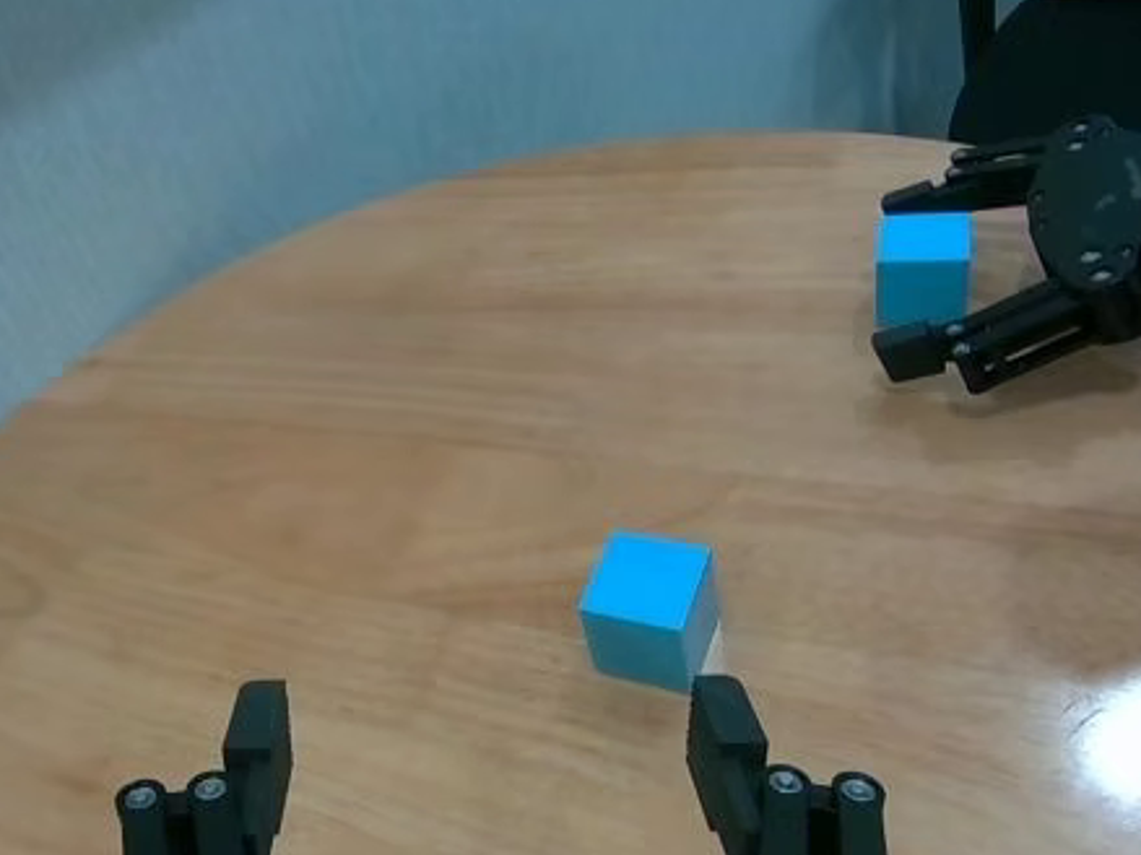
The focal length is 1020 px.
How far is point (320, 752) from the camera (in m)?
0.310
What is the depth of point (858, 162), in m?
0.461
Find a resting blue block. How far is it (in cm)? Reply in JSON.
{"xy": [923, 250], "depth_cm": 35.7}
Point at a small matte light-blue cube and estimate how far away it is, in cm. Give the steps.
Location: (648, 601)
Edges: (632, 680), (667, 538)
Size in the image = √((667 - 632)² + (680 - 538)²) = 146 px
Real size ≈ 4.2 cm
Distance = focal length × real size / size in the image = 1020 × 4.2 / 146 = 29.3 cm
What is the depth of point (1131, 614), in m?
0.270
